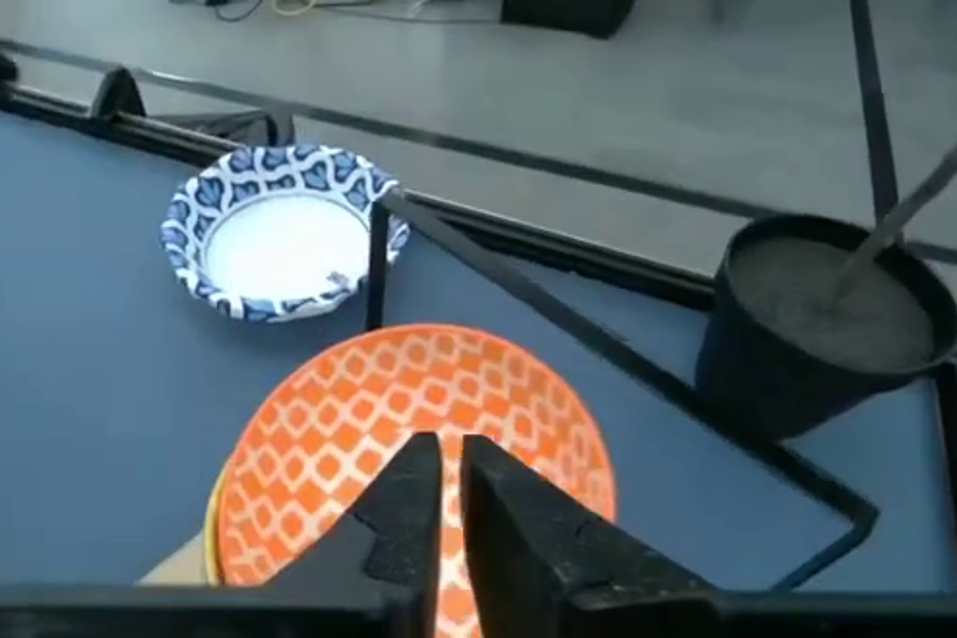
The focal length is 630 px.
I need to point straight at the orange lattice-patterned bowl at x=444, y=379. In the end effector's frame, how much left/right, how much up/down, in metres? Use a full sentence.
It's 0.007 m right and 0.030 m down in the gripper's frame.
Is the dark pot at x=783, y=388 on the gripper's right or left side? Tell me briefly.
Going by the photo, right.
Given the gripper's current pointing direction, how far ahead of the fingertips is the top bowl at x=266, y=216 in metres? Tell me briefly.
I'd say 0.423 m.
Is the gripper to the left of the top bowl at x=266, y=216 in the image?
No
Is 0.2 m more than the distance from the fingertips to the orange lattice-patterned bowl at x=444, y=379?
Yes
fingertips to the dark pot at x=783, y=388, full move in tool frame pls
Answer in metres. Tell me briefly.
Shift 0.207 m right, 0.087 m down and 0.227 m forward.
